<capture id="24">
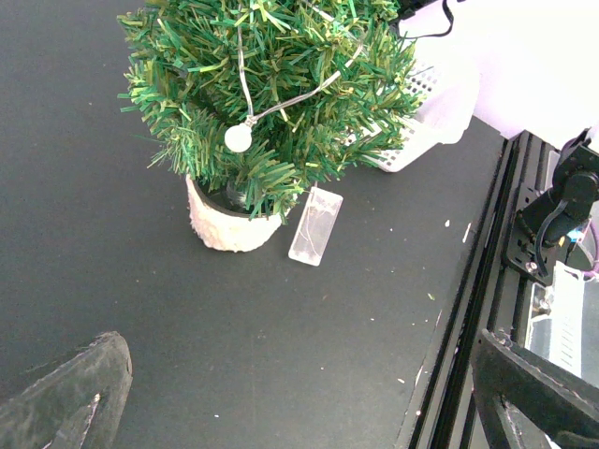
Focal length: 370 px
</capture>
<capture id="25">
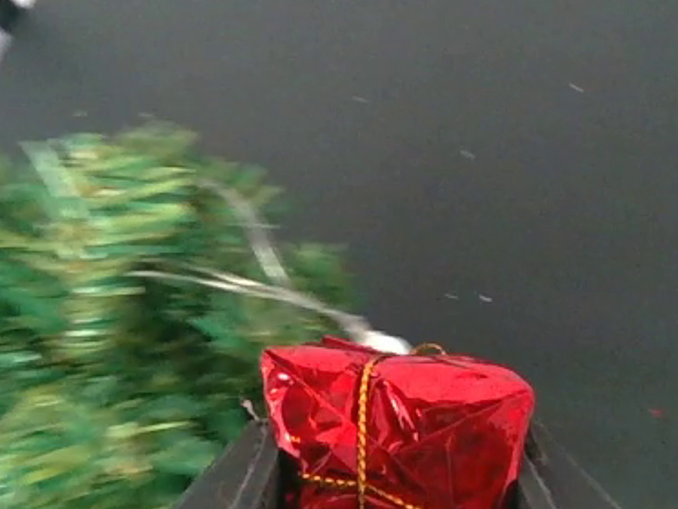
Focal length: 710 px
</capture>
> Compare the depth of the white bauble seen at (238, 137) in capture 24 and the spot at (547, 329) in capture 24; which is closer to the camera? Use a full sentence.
Comparing the white bauble seen at (238, 137) in capture 24 and the spot at (547, 329) in capture 24, the smaller distance from the camera belongs to the white bauble seen at (238, 137) in capture 24.
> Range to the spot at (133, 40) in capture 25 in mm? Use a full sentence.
The depth of the spot at (133, 40) in capture 25 is 689 mm.
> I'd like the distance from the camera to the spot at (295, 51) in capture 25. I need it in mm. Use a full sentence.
Seen from the camera, the spot at (295, 51) in capture 25 lies at a depth of 580 mm.
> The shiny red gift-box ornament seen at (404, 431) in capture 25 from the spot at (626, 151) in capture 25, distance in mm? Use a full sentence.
The shiny red gift-box ornament seen at (404, 431) in capture 25 and the spot at (626, 151) in capture 25 are 377 mm apart.
